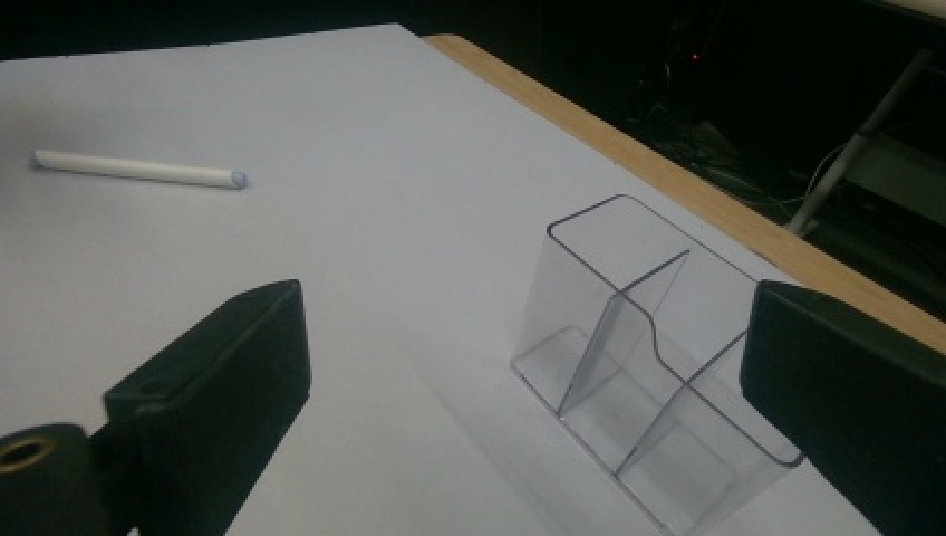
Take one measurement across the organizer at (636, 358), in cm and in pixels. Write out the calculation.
Actual size ≈ 12.6 cm
Edges: (546, 230), (776, 480)
Apparent size = √((776 − 546)² + (480 − 230)²) = 340 px
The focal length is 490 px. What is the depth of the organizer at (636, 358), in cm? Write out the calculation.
Depth = focal length × actual size / apparent size = 490 × 12.6 / 340 = 18.2 cm
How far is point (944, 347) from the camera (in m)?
0.370
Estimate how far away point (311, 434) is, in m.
0.237
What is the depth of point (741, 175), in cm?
200.8
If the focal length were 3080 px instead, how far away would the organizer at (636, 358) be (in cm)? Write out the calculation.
Depth = focal length × actual size / apparent size = 3080 × 12.6 / 340 = 114.1 cm
